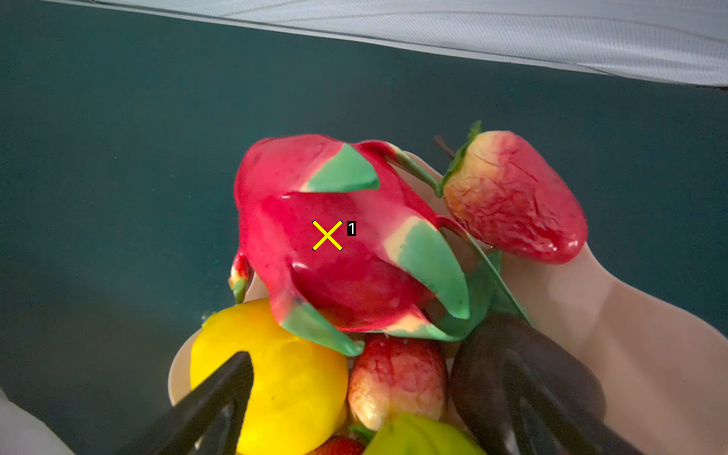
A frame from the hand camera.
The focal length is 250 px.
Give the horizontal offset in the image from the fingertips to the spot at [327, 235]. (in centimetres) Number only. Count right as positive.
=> -1.6
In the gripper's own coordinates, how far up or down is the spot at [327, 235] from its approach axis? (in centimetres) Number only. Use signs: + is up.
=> +3.8
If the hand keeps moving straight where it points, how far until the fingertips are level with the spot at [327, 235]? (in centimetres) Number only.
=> 2.4
